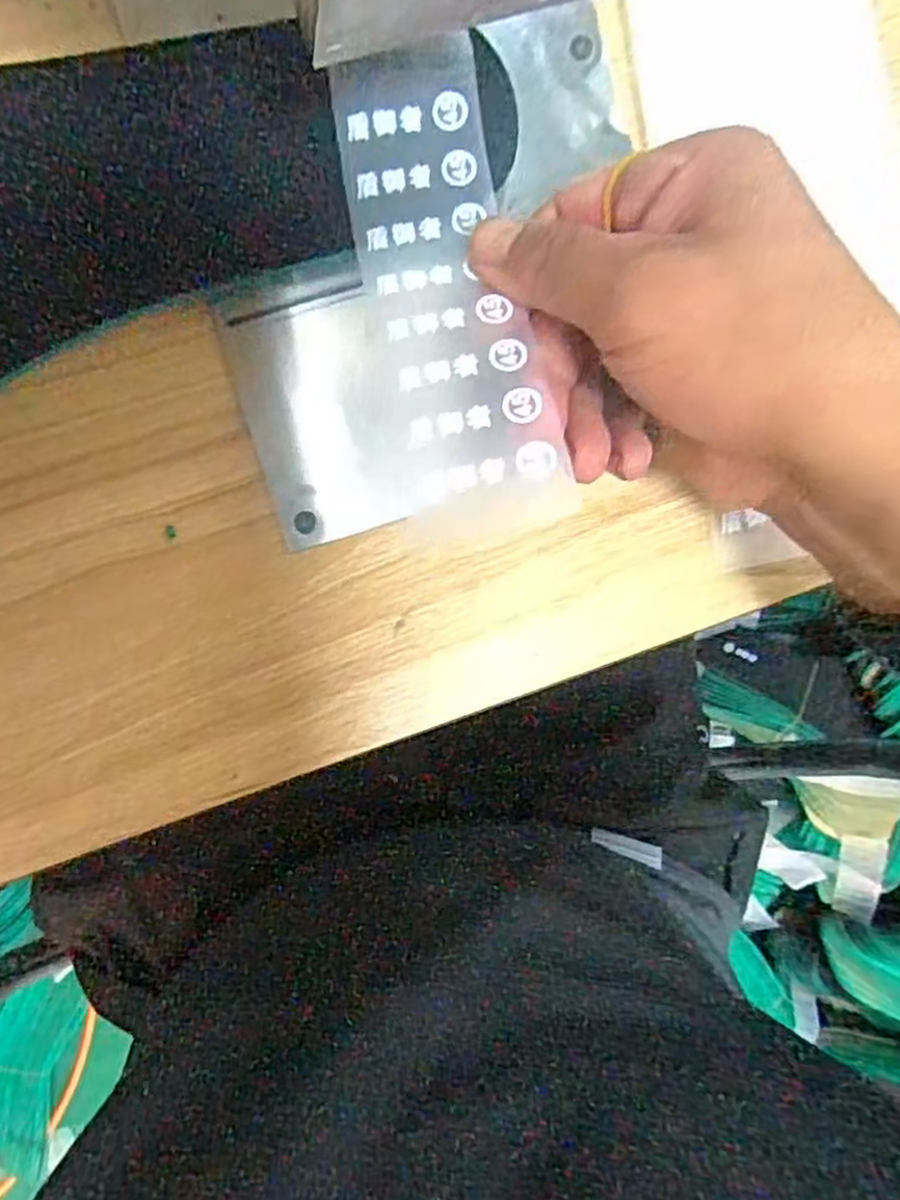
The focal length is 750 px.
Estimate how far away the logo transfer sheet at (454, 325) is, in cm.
21.4
